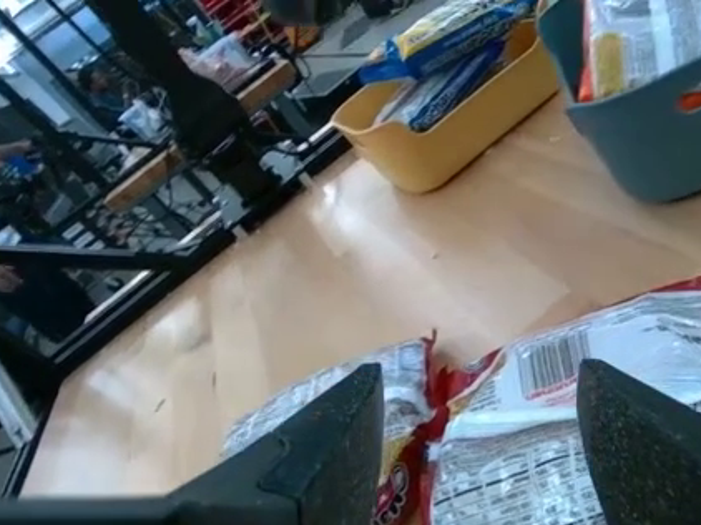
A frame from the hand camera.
How far must you still advance to be level with the teal bin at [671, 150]? Use a full sentence. Measured along the approach axis, the fingertips are short of the teal bin by 184 mm.
L/R offset to the teal bin from the tips? Use a full sentence. The side-to-side move that centers the gripper on the teal bin is 112 mm to the right.
vertical distance from gripper axis to the teal bin (end-effector frame)? Use a full sentence. The gripper-frame vertical offset from the gripper line to the teal bin comes out to 30 mm up.
